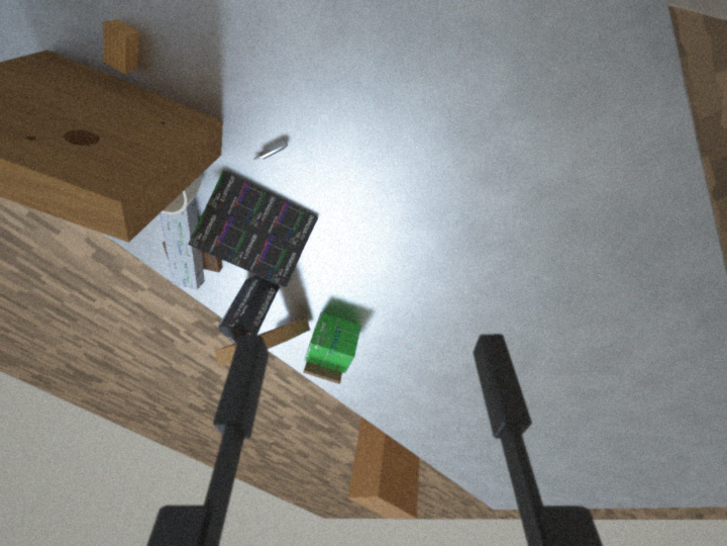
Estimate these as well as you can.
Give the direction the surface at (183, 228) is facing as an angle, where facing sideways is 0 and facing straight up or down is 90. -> approx. 81 deg
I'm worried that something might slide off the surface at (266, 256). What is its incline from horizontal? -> approx. 44 deg
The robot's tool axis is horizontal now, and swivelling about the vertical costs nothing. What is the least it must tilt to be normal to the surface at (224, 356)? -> approx. 51 deg
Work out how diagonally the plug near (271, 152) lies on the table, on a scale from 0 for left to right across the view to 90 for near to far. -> approx. 28 deg
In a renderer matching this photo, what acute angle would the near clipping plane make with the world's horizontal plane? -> approx. 44 deg
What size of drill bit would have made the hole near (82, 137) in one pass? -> approx. 1 inch
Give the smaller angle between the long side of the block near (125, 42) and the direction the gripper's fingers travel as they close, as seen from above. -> approx. 60 deg
